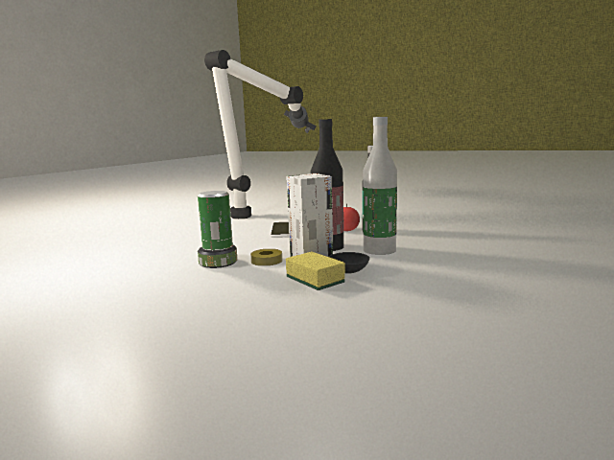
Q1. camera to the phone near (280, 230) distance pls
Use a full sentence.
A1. The depth at the phone near (280, 230) is 119.4 cm.

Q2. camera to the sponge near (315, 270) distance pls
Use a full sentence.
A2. The depth at the sponge near (315, 270) is 76.7 cm.

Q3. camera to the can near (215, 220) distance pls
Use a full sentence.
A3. The depth at the can near (215, 220) is 89.5 cm.

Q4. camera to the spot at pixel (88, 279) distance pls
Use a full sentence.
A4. The depth at the spot at pixel (88, 279) is 87.5 cm.

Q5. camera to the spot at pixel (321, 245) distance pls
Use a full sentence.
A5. The depth at the spot at pixel (321, 245) is 89.8 cm.

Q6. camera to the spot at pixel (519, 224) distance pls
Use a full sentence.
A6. The depth at the spot at pixel (519, 224) is 119.8 cm.

